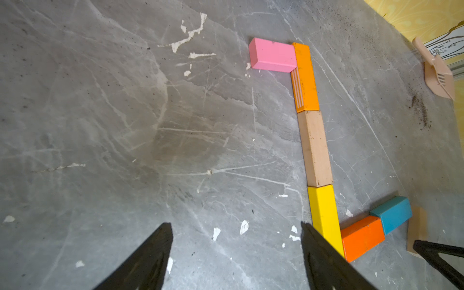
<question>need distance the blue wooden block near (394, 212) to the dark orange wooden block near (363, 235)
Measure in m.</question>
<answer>about 0.084 m</answer>
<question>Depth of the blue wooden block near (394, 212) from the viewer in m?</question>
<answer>about 0.248 m</answer>
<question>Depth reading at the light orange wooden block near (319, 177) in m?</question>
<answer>about 0.196 m</answer>
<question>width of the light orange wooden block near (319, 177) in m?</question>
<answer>about 0.032 m</answer>
